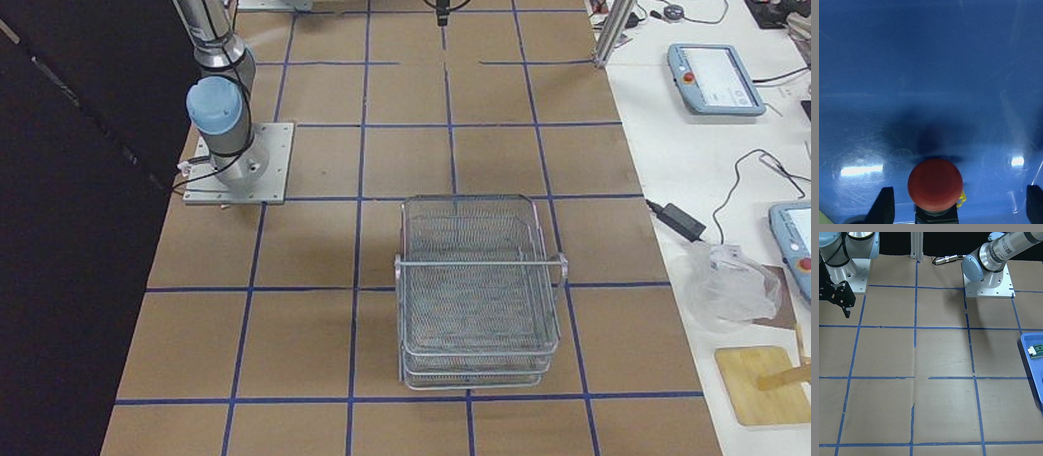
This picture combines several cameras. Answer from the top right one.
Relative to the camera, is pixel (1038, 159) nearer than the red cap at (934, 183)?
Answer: No
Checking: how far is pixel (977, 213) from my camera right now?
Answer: Approx. 228 mm
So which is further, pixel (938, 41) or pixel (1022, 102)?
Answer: Pixel (1022, 102)
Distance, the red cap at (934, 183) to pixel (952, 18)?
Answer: Approx. 105 mm
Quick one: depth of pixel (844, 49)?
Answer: Approx. 112 mm
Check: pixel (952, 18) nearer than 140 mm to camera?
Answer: Yes
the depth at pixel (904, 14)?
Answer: Approx. 103 mm
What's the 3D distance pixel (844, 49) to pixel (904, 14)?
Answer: Approx. 35 mm
